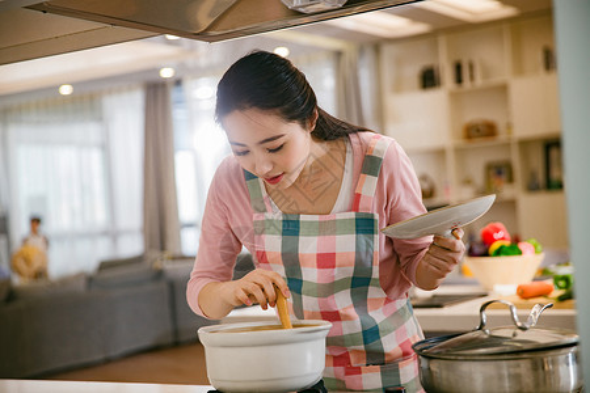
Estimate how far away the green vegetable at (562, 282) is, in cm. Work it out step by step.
Edge pixels: (553, 281), (573, 281)
Actual span: about 6.6 cm
Span in the image = 573 - 553 = 20 px
Focal length: about 780 px
Depth = focal length * actual span / span in the image = 780 * 6.6 / 20 = 257.4 cm
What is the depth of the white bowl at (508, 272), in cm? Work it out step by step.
Edge pixels: (464, 263), (543, 259)
Actual span: about 28.7 cm
Span in the image = sqrt((543 - 464)^2 + (263 - 259)^2) = 79 px
Depth = focal length * actual span / span in the image = 780 * 28.7 / 79 = 283.4 cm
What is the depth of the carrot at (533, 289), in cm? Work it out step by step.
Edge pixels: (516, 292), (554, 286)
Actual span: about 11.9 cm
Span in the image = sqrt((554 - 516)^2 + (292 - 286)^2) = 38 px
Depth = focal length * actual span / span in the image = 780 * 11.9 / 38 = 244.3 cm
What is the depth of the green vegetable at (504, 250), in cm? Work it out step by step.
Edge pixels: (492, 252), (521, 251)
Actual span: about 10.5 cm
Span in the image = sqrt((521 - 492)^2 + (252 - 251)^2) = 29 px
Depth = focal length * actual span / span in the image = 780 * 10.5 / 29 = 282.4 cm
